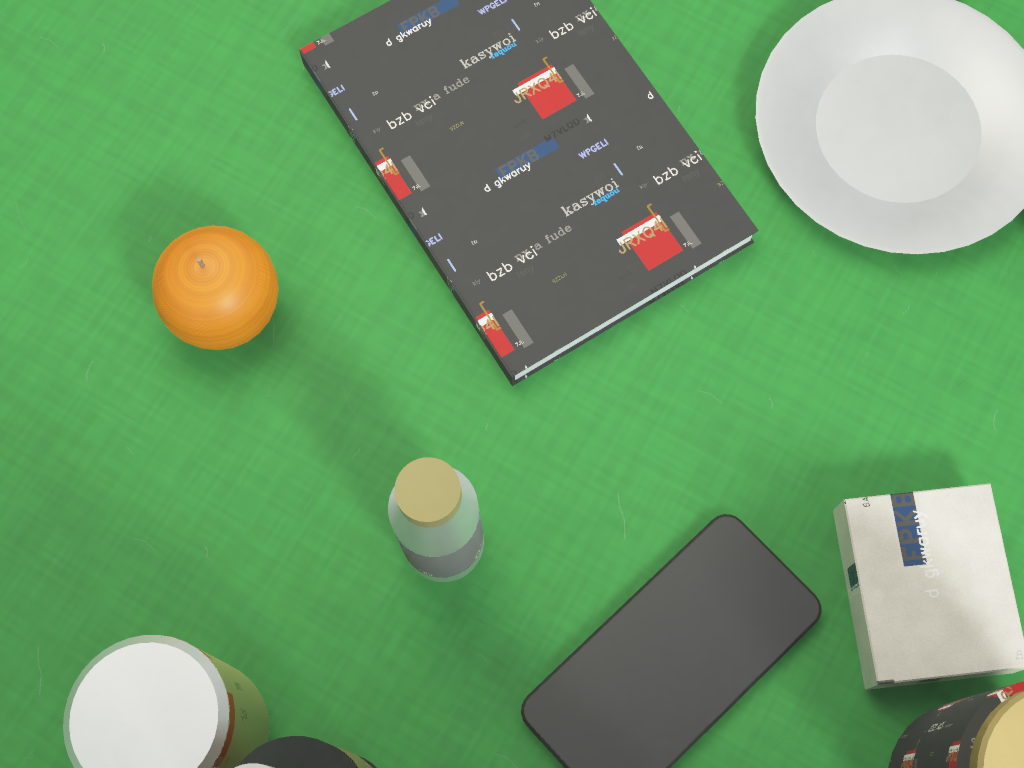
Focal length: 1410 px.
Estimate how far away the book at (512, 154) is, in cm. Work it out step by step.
True span ≈ 16.4 cm
Endpoints: (407, 223), (641, 71)
Apparent span = √((641 - 407)² + (223 - 71)²) = 279 px
Depth = focal length × true span / apparent span = 1410 × 16.4 / 279 = 82.9 cm
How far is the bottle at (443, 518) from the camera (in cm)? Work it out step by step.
True span ≈ 4.2 cm
Endpoints: (393, 528), (479, 511)
Apparent span = √((479 - 393)² + (528 - 511)²) = 88 px
Depth = focal length × true span / apparent span = 1410 × 4.2 / 88 = 67.3 cm
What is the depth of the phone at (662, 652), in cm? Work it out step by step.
True span ≈ 7.5 cm
Endpoints: (620, 608), (722, 715)
Apparent span = √((722 - 620)² + (715 - 608)²) = 148 px
Depth = focal length × true span / apparent span = 1410 × 7.5 / 148 = 71.5 cm
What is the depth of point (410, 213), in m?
0.80
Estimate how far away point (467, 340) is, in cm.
79.1
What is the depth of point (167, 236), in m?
0.81
